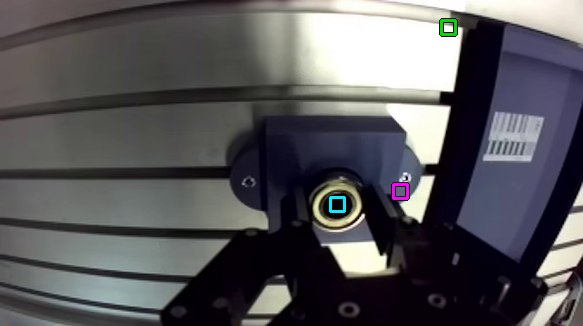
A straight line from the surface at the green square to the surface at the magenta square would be 0.106m long.
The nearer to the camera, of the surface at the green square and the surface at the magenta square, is the surface at the green square.
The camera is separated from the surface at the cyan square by 0.177m.
